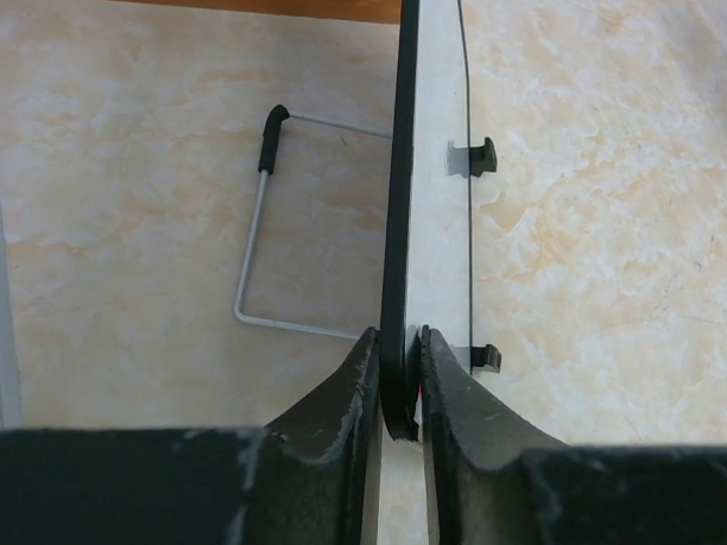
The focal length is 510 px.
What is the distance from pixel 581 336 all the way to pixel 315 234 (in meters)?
0.210

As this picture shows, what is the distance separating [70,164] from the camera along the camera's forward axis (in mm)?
314

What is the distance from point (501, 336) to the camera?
0.353m

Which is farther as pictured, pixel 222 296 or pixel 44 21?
pixel 44 21

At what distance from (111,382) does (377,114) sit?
0.840ft

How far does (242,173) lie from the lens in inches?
13.50

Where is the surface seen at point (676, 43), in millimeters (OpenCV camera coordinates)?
(355, -260, 553)

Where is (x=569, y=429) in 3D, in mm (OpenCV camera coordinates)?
(142, 108, 342)

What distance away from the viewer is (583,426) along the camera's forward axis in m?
0.345

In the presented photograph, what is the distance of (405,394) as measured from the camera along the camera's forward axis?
0.119 meters

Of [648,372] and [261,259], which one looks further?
[648,372]

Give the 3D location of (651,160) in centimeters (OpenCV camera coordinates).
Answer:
(27.5, -10.7, 46.8)

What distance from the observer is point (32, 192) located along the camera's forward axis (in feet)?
0.991

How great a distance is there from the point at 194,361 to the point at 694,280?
409mm

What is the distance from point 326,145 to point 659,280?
297mm

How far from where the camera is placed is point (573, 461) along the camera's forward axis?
32mm

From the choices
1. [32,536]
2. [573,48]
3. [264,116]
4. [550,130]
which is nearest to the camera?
[32,536]

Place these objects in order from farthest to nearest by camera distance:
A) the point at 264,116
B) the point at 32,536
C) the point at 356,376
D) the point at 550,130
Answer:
1. the point at 550,130
2. the point at 264,116
3. the point at 356,376
4. the point at 32,536

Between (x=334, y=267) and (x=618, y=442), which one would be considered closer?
(x=334, y=267)

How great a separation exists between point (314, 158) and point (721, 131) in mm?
452

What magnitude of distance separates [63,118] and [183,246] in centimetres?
10.8

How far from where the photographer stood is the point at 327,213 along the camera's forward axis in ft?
1.147

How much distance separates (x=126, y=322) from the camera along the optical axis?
0.290 metres
